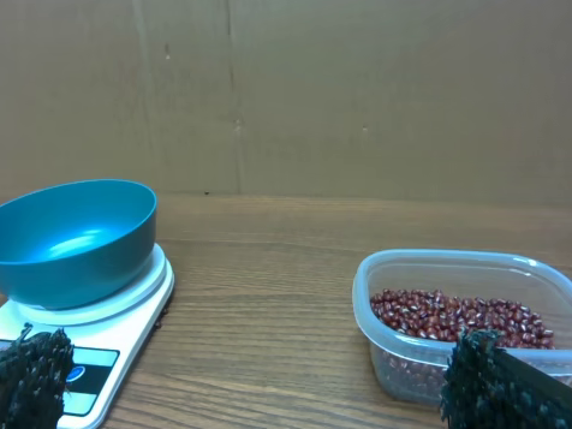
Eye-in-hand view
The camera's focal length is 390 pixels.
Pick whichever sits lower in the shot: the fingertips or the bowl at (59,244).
The fingertips.

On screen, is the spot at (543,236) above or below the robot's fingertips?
Above.

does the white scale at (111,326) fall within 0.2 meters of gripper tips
No.

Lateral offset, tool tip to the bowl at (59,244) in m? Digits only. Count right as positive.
-0.226

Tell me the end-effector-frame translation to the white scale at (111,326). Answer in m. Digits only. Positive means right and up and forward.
[-0.136, -0.164, 0.197]

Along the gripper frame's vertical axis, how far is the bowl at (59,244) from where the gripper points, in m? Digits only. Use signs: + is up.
-0.139

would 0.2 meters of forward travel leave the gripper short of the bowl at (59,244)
Yes.

